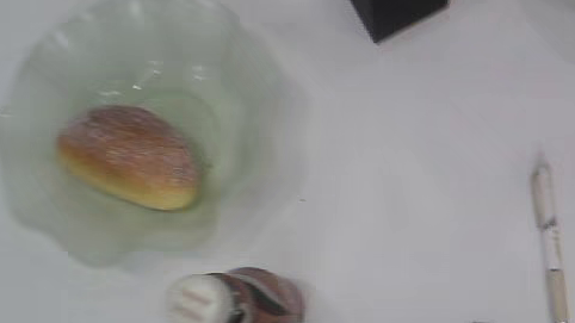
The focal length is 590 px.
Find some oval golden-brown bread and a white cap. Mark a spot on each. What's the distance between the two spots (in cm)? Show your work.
Oval golden-brown bread: pixel (123, 149), depth ≈ 42.7 cm
White cap: pixel (199, 300), depth ≈ 29.7 cm
Offset in the image plane ≈ 13.0 cm
Depth offset = 42.7 − 29.7 = 13.0 cm
Distance = √(offset in the image plane² + depth offset²) = √(13.0² + 13.0²) = 18.4 cm
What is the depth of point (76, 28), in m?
0.467
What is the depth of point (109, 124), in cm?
43.3
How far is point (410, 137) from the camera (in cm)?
48.3
